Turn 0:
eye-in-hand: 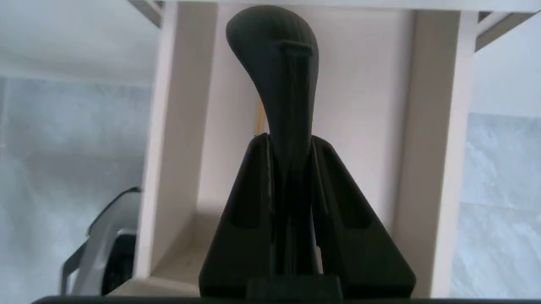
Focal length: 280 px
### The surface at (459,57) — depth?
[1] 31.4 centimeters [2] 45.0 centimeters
1

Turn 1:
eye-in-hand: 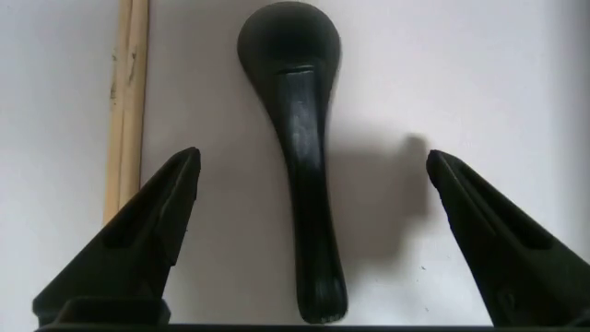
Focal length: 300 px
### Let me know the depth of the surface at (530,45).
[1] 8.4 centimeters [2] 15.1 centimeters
2

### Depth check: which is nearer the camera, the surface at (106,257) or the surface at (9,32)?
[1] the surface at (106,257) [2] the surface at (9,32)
1

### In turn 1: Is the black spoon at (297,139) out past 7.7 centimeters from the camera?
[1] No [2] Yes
2

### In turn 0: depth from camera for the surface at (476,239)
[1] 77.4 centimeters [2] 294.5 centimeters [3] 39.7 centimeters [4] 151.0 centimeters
1

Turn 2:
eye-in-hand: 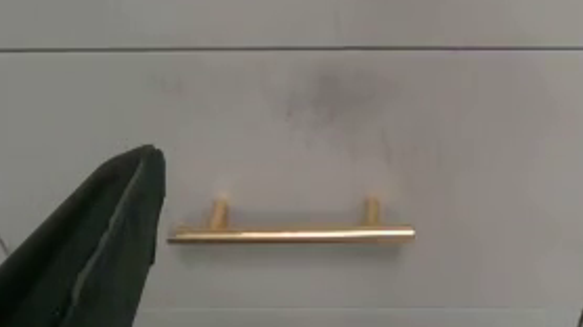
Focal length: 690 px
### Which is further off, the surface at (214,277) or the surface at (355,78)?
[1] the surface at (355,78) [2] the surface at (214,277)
2

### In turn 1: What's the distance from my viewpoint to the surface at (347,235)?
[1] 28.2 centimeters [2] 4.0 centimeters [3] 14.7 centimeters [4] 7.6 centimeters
3

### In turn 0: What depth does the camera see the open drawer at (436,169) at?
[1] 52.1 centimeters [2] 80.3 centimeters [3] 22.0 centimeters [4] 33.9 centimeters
4

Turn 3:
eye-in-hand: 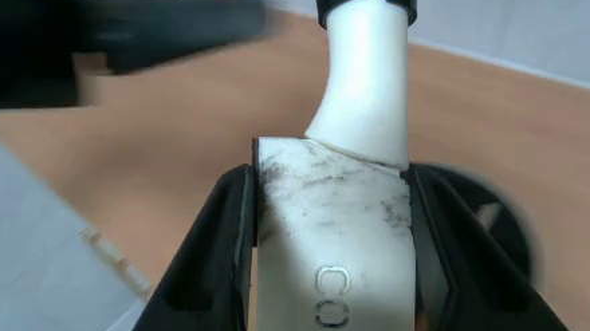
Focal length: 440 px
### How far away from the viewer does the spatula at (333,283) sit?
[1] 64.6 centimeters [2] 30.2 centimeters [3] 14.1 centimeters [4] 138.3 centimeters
3

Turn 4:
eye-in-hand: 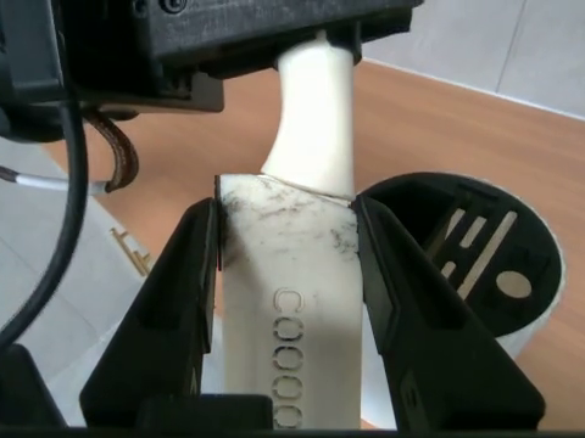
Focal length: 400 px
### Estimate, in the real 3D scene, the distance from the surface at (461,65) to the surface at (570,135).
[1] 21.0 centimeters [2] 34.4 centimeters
1

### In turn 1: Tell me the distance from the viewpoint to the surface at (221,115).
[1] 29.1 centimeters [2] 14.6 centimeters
2

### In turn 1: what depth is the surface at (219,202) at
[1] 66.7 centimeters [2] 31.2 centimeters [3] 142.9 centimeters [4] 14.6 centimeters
4

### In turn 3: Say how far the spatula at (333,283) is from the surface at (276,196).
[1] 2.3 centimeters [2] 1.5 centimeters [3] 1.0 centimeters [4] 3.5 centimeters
4

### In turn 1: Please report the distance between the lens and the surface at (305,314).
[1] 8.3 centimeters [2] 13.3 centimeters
2

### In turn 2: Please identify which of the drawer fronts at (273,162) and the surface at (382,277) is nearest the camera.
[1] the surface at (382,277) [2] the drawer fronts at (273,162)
2

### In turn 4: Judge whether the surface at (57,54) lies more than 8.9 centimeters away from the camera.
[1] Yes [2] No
1

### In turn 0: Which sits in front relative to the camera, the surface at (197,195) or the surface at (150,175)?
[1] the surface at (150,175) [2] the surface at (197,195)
1

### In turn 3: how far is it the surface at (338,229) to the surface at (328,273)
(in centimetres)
1.5 centimeters.

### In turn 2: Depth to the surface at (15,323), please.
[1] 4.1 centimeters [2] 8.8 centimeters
2

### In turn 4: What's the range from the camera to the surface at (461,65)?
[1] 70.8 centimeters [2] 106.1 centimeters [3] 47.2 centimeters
1

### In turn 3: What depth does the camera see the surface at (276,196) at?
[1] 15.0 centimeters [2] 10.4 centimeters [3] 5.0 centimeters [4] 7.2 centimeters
1

